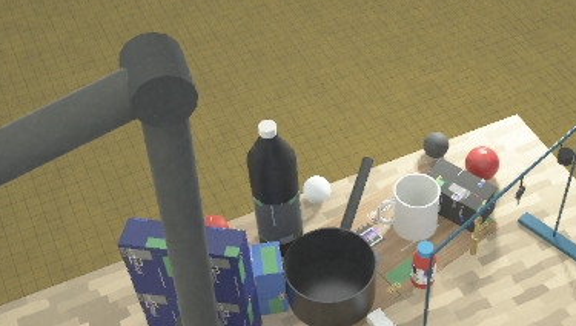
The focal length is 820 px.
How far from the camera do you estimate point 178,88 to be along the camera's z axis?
2.969 ft

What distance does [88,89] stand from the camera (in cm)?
92.1

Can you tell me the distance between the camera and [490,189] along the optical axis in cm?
160.0

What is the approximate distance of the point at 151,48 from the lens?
0.921m

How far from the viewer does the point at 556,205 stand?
165.3 cm

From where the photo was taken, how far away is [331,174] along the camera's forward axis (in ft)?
8.547

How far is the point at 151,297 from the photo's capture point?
141.5cm

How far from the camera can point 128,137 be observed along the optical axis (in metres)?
2.782
